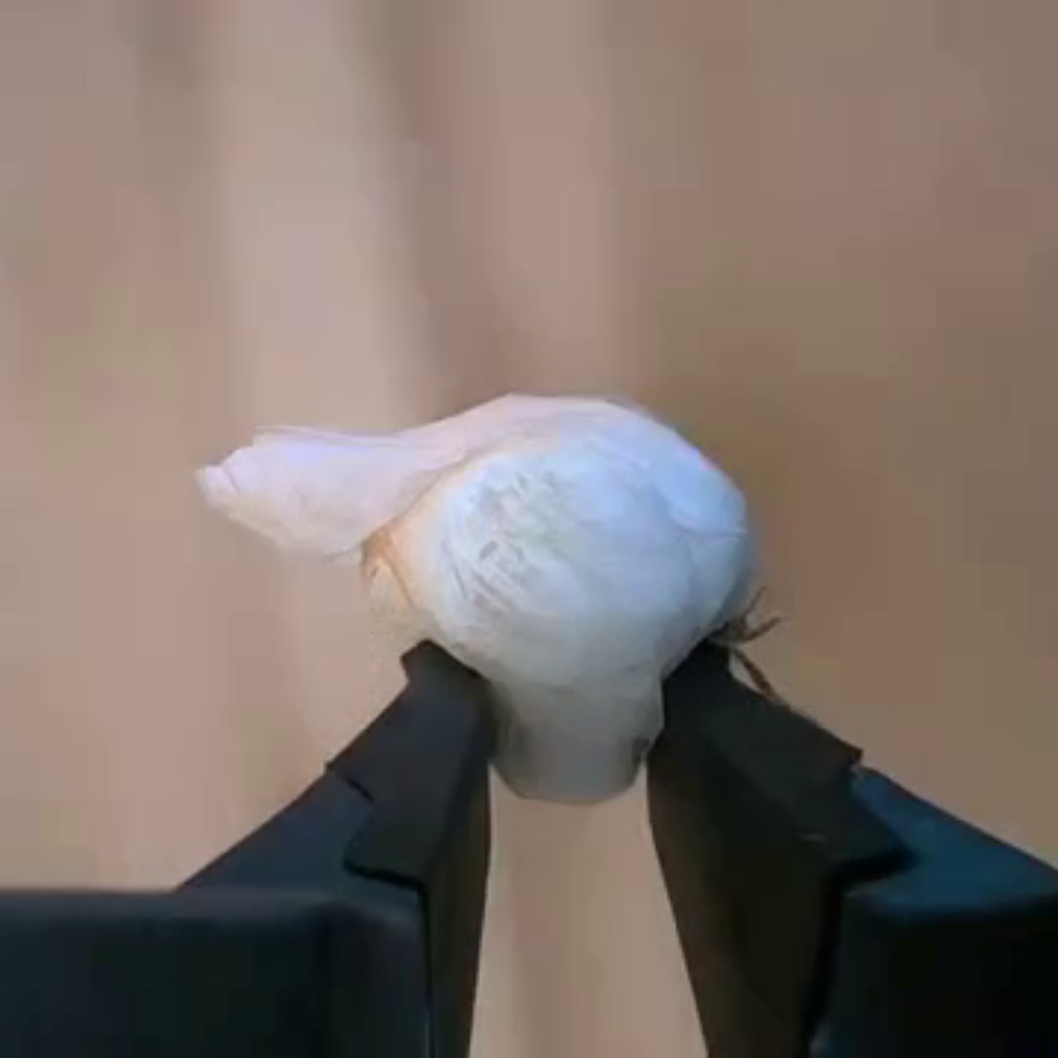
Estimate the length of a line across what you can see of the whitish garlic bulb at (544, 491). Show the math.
Physical span ≈ 3.4 cm
Edges: (403, 640), (626, 406)
Span in the image = √((626 - 403)² + (640 - 406)²) = 323 px
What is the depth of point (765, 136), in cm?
18.4
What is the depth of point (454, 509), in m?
0.096
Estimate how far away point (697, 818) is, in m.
0.084
